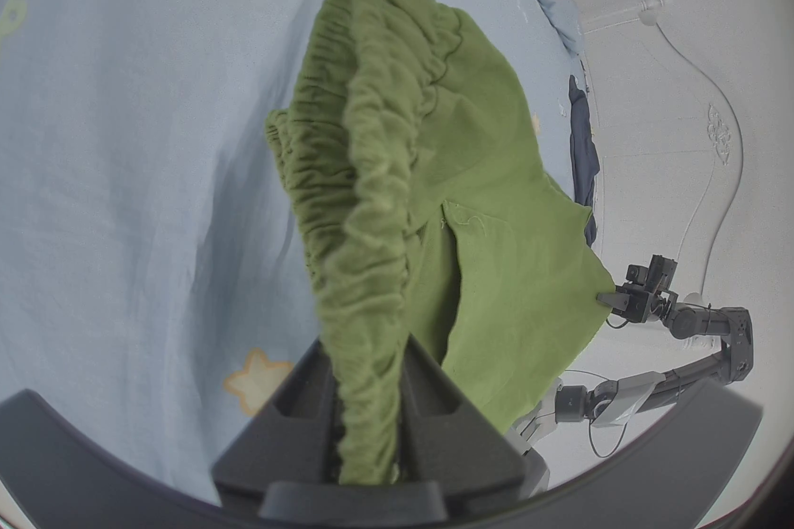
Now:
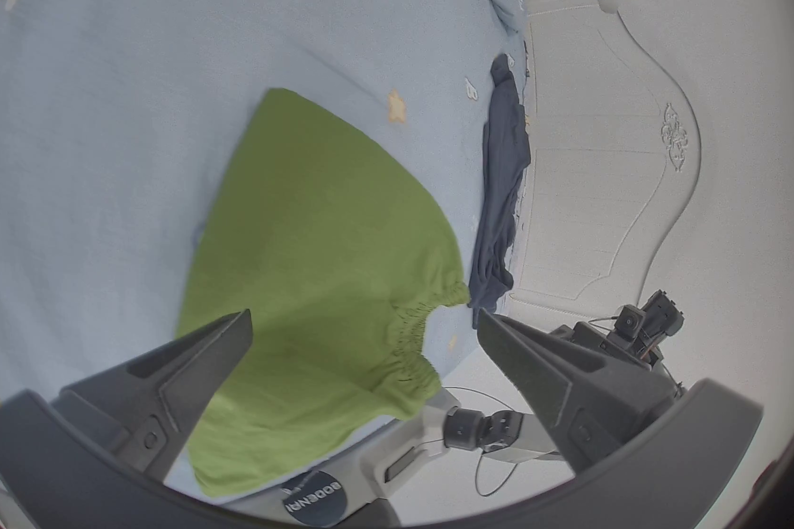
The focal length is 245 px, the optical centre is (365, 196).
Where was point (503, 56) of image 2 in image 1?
[572, 77]
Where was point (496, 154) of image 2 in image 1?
[580, 161]
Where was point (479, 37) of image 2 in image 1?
[558, 64]
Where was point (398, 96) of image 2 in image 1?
[536, 115]
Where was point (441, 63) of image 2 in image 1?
[547, 90]
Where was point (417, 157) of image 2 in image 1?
[547, 158]
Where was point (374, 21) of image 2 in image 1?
[520, 62]
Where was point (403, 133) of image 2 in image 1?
[541, 141]
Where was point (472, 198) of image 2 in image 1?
[570, 196]
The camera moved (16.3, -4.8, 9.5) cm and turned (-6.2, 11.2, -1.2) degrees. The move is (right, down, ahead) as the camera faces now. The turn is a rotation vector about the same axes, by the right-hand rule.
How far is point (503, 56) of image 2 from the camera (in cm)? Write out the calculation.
Match in image 1: (572, 77)
Lens distortion: too large to triangulate
Depth by eye ≈ 55.3 cm
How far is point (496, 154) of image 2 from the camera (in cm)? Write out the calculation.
Match in image 1: (580, 161)
Lens distortion: too large to triangulate
Depth by eye ≈ 48.5 cm
